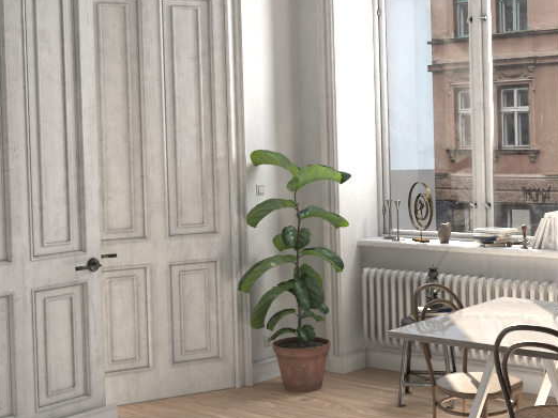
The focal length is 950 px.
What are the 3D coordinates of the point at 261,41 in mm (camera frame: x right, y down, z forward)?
(-121, -1192, 6695)

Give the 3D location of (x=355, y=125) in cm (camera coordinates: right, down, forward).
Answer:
(56, -61, 692)

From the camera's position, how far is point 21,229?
5357 millimetres

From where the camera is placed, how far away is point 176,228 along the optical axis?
6400mm

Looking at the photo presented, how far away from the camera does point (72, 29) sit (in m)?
5.58

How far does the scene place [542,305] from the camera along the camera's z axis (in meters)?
5.01

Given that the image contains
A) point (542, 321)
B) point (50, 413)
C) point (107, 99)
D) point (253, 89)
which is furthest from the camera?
point (253, 89)

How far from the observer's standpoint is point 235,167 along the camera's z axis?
21.4 ft

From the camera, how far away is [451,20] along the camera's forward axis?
6.64 metres

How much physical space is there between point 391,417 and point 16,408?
216 centimetres

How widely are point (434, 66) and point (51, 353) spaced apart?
327 cm

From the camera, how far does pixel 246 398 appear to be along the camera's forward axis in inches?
250

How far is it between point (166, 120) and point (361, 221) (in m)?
1.66

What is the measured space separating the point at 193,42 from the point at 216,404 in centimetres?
239

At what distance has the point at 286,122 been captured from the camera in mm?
6912

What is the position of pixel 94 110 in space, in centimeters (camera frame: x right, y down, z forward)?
(-109, -59, 569)

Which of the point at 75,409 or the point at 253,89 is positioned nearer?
the point at 75,409

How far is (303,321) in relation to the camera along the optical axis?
711 cm

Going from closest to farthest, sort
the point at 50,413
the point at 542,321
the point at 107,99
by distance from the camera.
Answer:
the point at 542,321
the point at 50,413
the point at 107,99

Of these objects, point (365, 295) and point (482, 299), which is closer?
point (482, 299)

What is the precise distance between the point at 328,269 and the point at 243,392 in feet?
3.51

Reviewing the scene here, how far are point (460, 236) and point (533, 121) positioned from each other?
996mm
